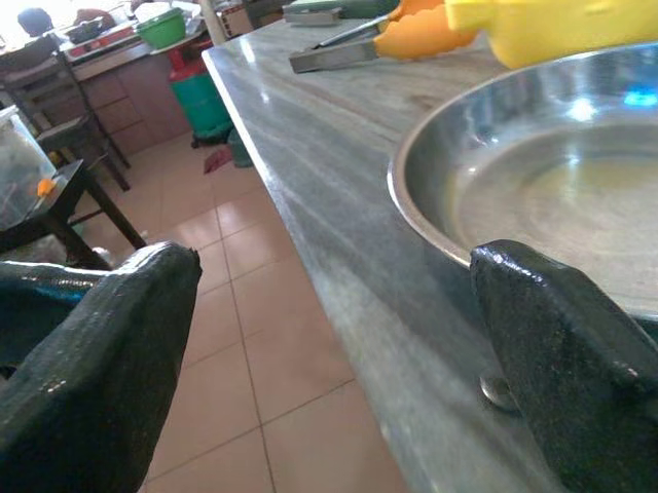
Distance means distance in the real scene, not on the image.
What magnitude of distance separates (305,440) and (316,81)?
709 mm

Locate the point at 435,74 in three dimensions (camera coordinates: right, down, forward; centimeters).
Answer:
(8.8, -13.3, 32.9)

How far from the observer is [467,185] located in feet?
0.65

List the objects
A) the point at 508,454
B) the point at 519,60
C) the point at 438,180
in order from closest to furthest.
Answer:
the point at 508,454 → the point at 438,180 → the point at 519,60

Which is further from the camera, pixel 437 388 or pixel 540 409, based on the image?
pixel 437 388

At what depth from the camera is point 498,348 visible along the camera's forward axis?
8.6 cm

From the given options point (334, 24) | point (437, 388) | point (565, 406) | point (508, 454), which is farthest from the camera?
point (334, 24)

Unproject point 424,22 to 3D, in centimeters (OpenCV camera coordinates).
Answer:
(7.7, -17.3, 32.3)

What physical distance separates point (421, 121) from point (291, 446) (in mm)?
808

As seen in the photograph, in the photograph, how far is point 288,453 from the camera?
2.702ft

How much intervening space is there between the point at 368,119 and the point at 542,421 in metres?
0.26

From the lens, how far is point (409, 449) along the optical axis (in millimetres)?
114

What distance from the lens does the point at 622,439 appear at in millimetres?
54

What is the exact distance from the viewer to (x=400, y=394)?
0.13m

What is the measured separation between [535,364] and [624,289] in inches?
3.21

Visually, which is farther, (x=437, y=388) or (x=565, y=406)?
(x=437, y=388)

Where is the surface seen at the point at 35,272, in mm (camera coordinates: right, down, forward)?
(-76, 9, 106)

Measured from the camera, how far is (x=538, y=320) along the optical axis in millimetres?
70

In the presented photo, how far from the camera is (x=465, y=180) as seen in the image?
0.661 ft

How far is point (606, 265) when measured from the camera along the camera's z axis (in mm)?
137

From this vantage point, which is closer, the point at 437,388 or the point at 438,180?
the point at 437,388

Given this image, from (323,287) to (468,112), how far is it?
0.11 m

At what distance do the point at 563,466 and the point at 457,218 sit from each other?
0.13 metres
